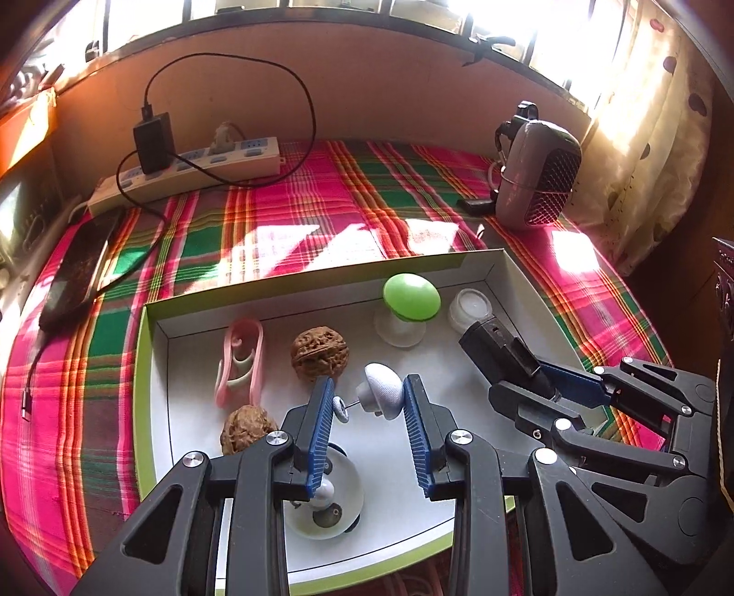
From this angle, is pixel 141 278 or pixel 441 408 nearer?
pixel 441 408

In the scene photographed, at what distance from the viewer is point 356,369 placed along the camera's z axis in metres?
0.157

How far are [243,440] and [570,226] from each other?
0.485m

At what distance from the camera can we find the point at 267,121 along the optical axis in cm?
32.5

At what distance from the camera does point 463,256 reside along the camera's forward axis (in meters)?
0.182

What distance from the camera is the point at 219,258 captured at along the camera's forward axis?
0.634 feet

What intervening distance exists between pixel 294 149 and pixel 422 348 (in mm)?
327

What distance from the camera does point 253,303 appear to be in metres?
0.151

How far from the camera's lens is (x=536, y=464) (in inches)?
2.39

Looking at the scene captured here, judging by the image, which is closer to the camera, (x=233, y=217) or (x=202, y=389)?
(x=202, y=389)

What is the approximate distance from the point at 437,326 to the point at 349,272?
0.069m

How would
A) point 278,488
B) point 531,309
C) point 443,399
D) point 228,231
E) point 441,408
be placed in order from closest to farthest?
point 278,488 < point 441,408 < point 443,399 < point 531,309 < point 228,231

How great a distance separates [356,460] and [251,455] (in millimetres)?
73

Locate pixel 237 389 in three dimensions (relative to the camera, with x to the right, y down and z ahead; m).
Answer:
(-0.065, 0.039, 0.128)

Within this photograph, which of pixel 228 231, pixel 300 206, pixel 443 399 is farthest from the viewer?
pixel 300 206

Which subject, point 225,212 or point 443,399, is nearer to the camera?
point 443,399

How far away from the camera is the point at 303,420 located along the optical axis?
0.286ft

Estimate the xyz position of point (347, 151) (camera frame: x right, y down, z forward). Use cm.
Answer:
(-2.7, -22.3, 35.0)

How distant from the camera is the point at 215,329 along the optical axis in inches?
6.14

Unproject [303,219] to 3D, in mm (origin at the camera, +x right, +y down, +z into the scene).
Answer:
(-57, -82, 237)

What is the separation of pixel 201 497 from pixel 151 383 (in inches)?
3.49

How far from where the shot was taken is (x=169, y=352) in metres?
0.141

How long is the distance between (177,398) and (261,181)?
24.0 cm
